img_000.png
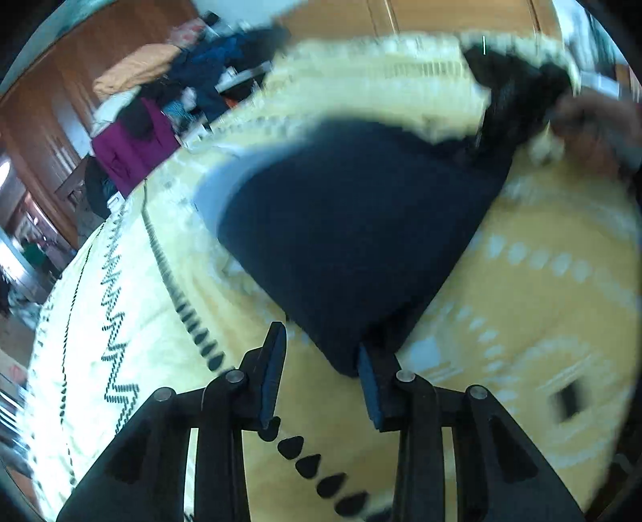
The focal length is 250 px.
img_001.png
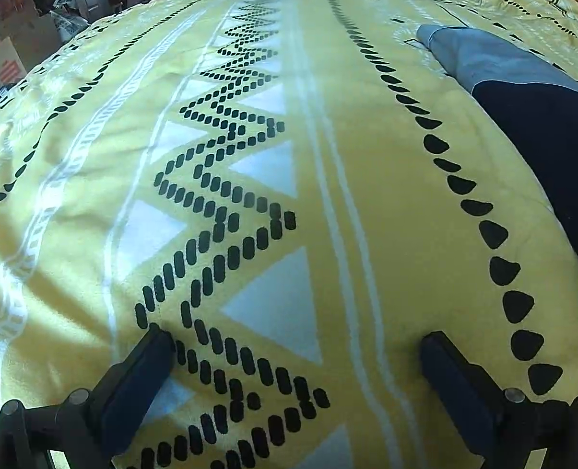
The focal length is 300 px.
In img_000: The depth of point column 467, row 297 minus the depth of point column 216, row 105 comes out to -94.6 centimeters.
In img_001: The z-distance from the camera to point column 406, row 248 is 12.2 centimeters.
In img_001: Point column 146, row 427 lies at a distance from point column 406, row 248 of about 12.5 centimeters.
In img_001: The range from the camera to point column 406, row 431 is 7.8 centimeters.
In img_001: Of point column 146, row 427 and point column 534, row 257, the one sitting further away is point column 534, row 257.
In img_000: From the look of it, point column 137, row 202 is 66.6 centimeters from the camera.
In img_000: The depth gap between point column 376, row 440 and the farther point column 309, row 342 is 4.8 centimeters.
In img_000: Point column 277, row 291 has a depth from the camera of 16.9 centimeters.
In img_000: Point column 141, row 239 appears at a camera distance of 39.7 centimeters.
